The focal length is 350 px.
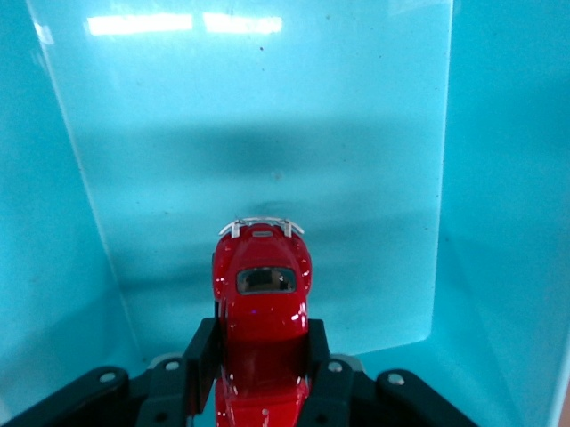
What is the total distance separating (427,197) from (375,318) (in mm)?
97

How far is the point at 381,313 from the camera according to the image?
25.6 centimetres

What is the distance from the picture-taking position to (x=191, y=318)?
0.23m

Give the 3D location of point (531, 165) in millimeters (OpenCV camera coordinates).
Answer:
(114, -23, 159)

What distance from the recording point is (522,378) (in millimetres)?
185

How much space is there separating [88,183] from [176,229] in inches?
2.15

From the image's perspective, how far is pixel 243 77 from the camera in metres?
0.19

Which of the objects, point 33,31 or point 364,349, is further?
point 364,349

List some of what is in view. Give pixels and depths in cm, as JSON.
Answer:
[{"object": "glossy red beetle toy", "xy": [262, 311], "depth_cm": 13.0}]

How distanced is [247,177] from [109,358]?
133mm

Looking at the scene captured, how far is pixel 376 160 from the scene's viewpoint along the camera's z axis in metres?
0.21

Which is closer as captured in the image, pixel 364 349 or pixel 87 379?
pixel 87 379

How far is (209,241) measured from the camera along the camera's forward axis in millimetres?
217

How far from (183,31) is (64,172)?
95 mm

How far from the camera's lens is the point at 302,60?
0.19 meters

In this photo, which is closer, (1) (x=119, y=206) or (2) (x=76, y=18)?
(2) (x=76, y=18)

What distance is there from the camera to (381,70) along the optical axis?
0.646 feet

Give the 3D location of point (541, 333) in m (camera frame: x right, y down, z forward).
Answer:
(0.126, 0.058, 0.168)
